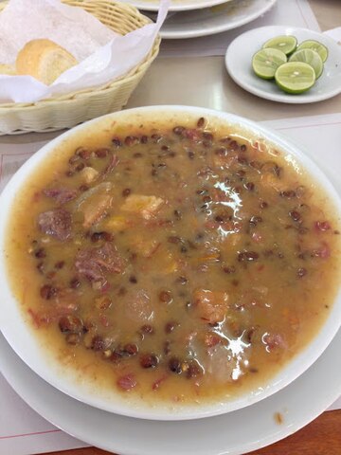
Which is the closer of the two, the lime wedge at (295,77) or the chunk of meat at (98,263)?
The chunk of meat.
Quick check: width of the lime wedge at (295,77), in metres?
Approximately 0.041 metres.
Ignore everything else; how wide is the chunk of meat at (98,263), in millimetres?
Approximately 29 millimetres.
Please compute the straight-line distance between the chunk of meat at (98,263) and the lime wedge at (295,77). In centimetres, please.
Approximately 31.4 centimetres.
